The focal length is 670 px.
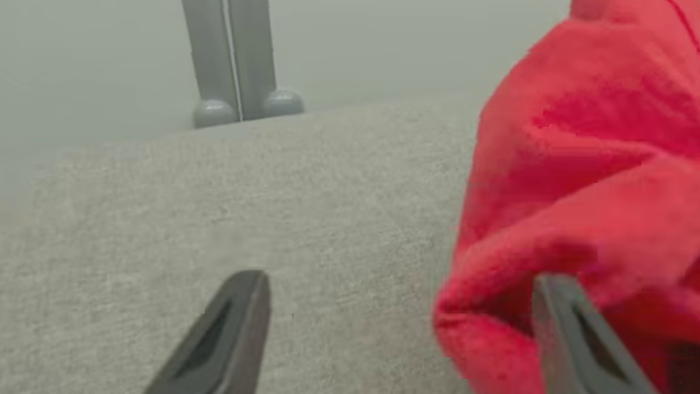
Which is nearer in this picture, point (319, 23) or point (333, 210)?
point (333, 210)

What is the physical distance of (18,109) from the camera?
1.968 ft

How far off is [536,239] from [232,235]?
155 millimetres

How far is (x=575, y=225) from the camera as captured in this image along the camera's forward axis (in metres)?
0.114

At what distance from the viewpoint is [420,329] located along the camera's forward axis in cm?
20.3

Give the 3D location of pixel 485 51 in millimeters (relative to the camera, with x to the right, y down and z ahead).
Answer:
(139, -149, 689)

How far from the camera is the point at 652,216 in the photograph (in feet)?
0.379

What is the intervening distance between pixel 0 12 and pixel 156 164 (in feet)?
1.115

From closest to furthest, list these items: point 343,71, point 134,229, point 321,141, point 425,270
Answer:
point 425,270
point 134,229
point 321,141
point 343,71

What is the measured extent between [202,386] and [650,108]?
10.5 centimetres

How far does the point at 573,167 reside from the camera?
0.435 ft

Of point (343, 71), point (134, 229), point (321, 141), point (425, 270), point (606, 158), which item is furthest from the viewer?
point (343, 71)

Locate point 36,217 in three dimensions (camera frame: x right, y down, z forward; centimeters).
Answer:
(-12.3, 0.8, 26.6)

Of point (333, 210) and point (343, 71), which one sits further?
point (343, 71)

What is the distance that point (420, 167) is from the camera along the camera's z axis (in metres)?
0.290

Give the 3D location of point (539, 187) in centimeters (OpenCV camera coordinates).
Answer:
(3.9, -0.2, 13.7)

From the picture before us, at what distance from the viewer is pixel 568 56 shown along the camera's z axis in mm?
143

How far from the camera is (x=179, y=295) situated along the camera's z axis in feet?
0.722

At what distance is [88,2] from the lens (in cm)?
57.0

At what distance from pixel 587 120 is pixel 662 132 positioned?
0.015m

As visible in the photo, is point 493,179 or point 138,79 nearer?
point 493,179

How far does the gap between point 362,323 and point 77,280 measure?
0.329 feet

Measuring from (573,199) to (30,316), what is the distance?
175 mm
